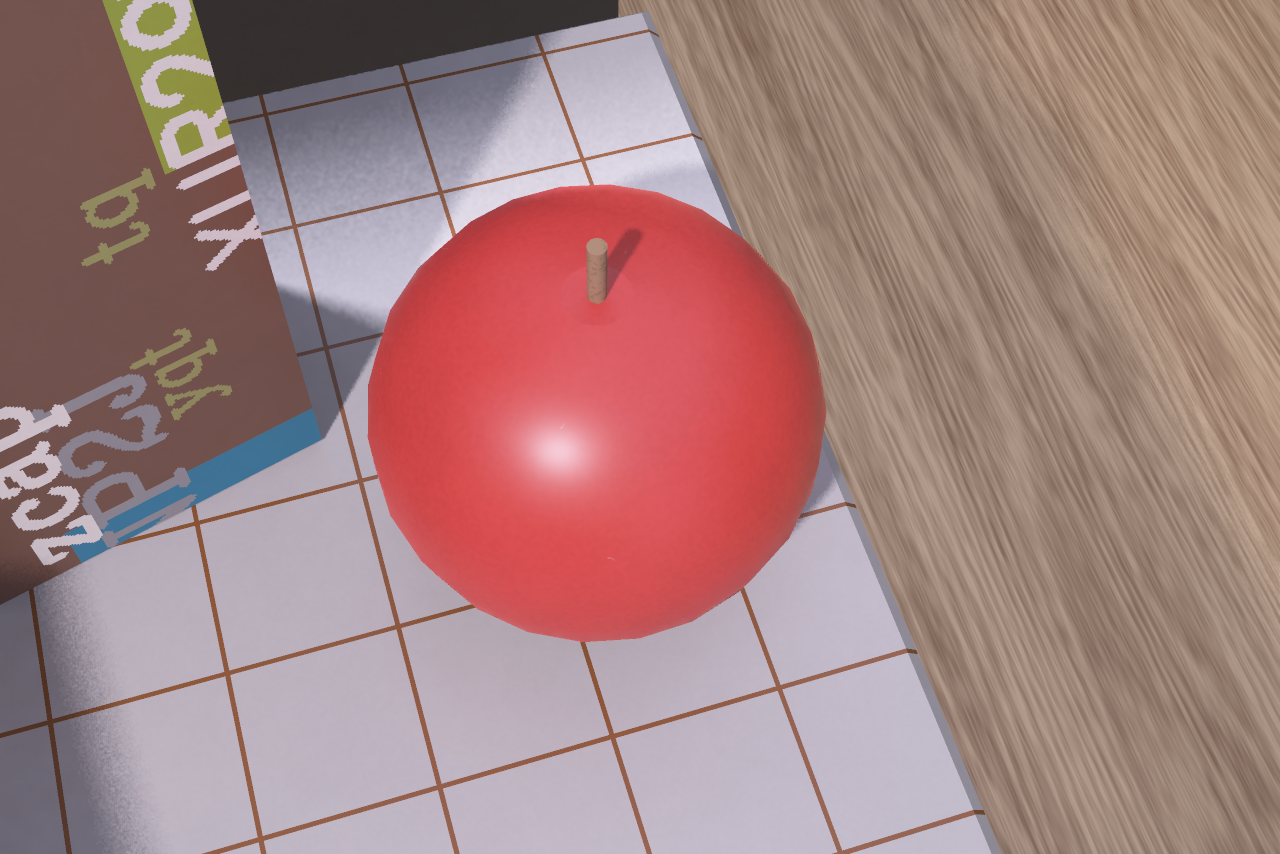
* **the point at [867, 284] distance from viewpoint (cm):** 133.6
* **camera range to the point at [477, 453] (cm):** 20.3
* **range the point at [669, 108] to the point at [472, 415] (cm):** 11.0
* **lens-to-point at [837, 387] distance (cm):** 128.7
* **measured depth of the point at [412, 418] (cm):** 20.9
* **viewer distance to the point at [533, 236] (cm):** 21.2
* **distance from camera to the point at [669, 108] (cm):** 29.5
